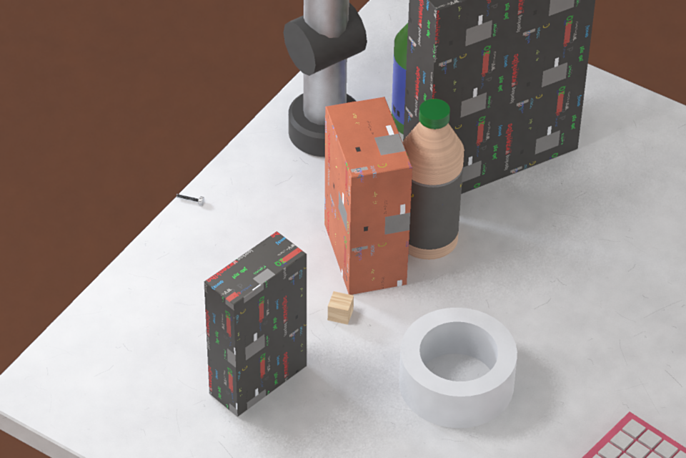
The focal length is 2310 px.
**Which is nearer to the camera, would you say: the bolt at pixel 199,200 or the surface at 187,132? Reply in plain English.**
From the camera's viewpoint, the closer of the bolt at pixel 199,200 and the surface at 187,132 is the bolt at pixel 199,200.

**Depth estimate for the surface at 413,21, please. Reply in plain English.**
By my estimate, the surface at 413,21 is 2.29 metres from the camera.

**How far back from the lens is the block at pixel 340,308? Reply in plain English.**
The block at pixel 340,308 has a depth from the camera of 2.31 metres.

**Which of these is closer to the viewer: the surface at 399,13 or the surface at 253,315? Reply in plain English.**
From the camera's viewpoint, the closer of the surface at 399,13 and the surface at 253,315 is the surface at 253,315.

